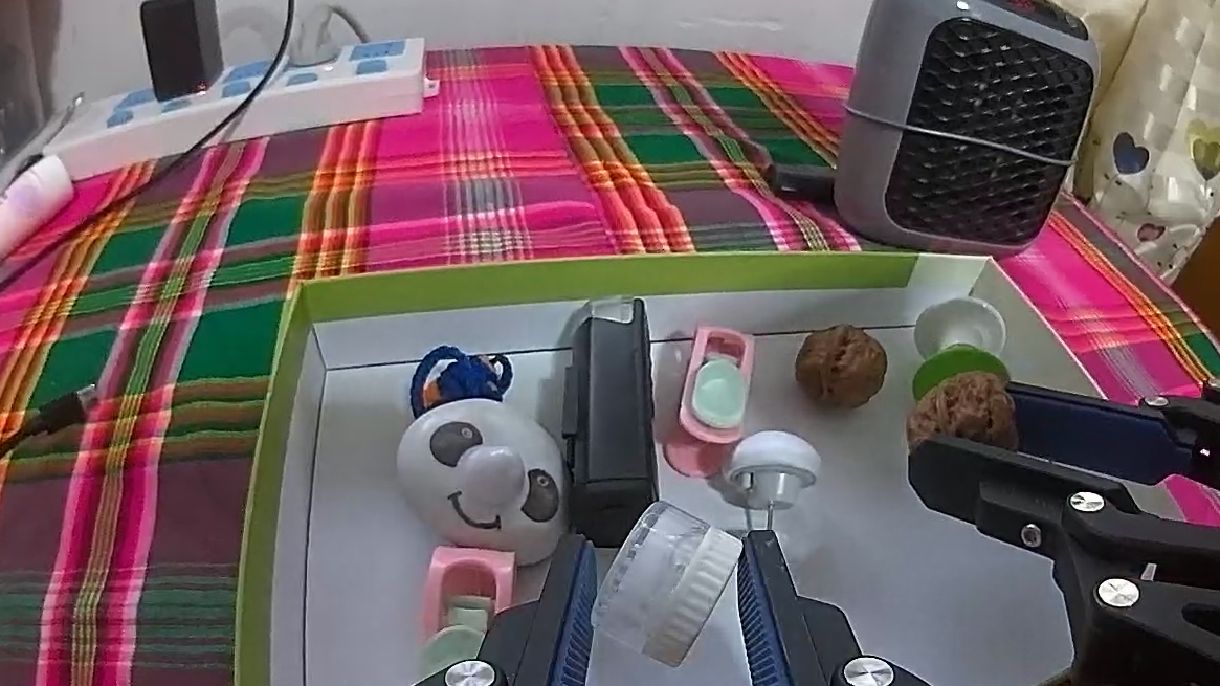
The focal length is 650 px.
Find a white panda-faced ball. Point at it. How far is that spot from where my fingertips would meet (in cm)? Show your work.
Where the fingertips would meet: pixel (663, 555), depth: about 13.1 cm
White panda-faced ball: pixel (482, 471), depth: about 13.9 cm
Ahead = object depth - fingertip depth = 13.9 - 13.1 = 0.8 cm
Right of the fingertips: about -4.0 cm
Down from the fingertips: about -1.6 cm
Distance = sqrt(ahead^2 + right^2 + down^2) = sqrt(0.8^2 + (-4.0)^2 + (-1.6)^2) = 4.4 cm
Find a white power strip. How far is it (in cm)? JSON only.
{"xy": [371, 79], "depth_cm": 29.1}
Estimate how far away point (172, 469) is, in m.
0.146
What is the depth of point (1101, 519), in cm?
9.4
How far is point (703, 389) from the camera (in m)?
0.168
